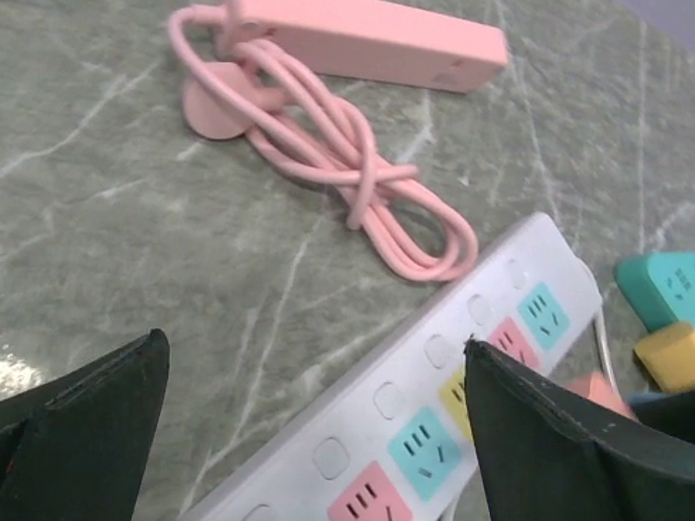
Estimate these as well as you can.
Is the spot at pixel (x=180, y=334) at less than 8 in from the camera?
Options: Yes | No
No
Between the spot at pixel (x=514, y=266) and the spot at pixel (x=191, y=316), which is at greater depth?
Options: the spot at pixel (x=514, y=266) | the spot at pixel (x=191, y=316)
the spot at pixel (x=514, y=266)
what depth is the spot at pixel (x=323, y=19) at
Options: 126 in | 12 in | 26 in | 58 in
12 in
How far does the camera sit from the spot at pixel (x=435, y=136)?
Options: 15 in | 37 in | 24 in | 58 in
15 in
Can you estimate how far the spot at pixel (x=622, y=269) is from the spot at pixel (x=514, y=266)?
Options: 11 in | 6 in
6 in
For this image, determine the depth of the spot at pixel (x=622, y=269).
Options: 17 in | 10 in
17 in
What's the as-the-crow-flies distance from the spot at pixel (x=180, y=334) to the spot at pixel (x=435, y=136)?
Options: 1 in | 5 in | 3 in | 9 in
9 in
